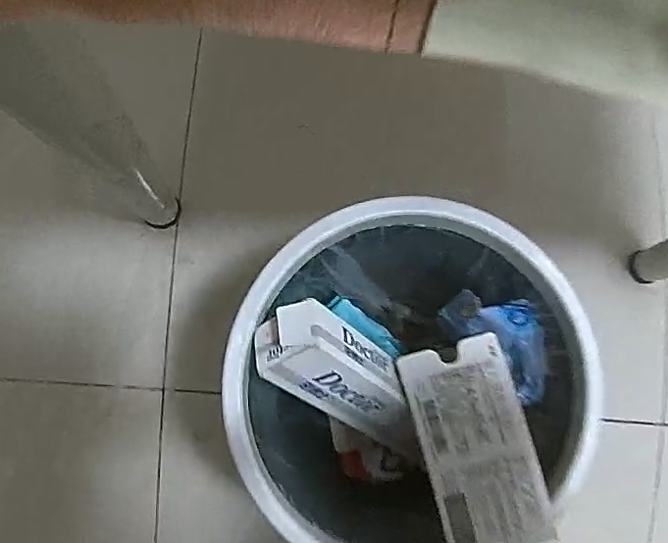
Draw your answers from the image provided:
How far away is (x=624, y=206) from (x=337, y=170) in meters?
0.258

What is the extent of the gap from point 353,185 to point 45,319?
10.44 inches

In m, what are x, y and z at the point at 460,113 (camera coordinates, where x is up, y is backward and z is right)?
(0.139, -0.501, 0.109)

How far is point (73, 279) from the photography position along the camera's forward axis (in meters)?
0.447

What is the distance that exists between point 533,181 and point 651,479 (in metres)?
0.275

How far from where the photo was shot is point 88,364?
434 millimetres

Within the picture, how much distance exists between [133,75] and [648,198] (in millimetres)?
466

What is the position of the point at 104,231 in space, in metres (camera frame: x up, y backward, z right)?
(0.037, -0.457, -0.180)

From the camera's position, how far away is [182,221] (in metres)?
0.462

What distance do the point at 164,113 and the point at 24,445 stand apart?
29.5 cm

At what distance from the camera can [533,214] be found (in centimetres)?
48.7

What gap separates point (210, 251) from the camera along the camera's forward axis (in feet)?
1.500

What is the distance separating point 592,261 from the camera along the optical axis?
19.13 inches

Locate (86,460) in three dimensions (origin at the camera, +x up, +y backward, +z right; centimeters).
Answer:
(-14.1, -41.9, -19.0)

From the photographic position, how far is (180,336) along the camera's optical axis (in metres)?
0.444

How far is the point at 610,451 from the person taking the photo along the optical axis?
0.451 metres

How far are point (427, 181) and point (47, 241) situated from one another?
0.309 m

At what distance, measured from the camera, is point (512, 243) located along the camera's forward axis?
356 mm
